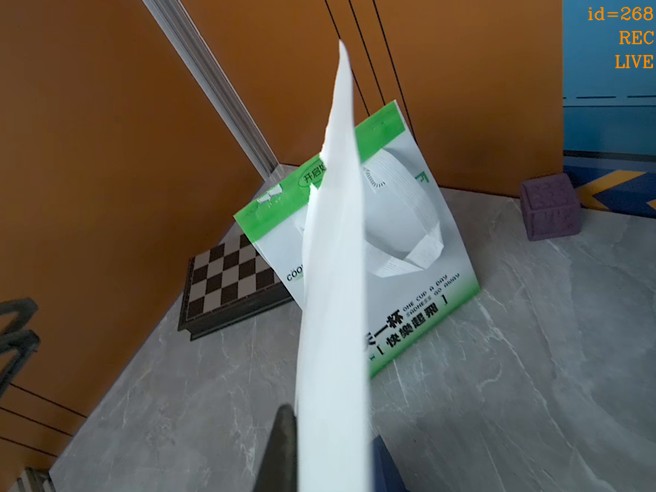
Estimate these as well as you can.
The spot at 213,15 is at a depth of 24.6 inches.
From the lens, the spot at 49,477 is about 25.2 inches away.
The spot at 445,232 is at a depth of 17.3 inches.
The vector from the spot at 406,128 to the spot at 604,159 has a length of 11.0 inches.
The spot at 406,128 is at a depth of 15.0 inches.
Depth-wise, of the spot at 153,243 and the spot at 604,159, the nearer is the spot at 604,159.
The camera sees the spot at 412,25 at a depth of 18.2 inches.
